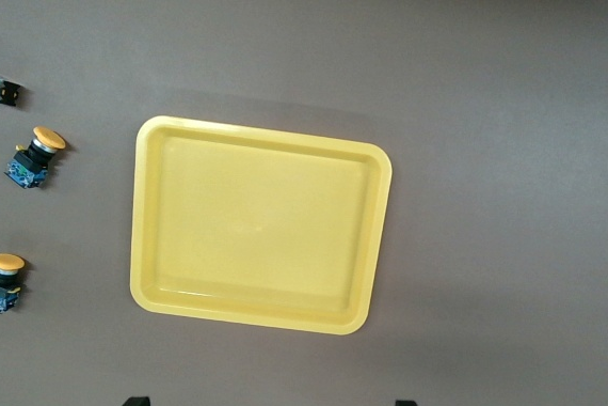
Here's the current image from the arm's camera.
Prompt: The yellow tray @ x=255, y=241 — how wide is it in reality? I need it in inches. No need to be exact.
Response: 13 inches.

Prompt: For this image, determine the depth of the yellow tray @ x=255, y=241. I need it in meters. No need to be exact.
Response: 0.59 meters.

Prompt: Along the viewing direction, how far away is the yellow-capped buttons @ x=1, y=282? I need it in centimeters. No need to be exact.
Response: 56 centimeters.

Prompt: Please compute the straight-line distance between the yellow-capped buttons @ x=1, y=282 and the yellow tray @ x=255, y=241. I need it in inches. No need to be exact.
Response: 14 inches.

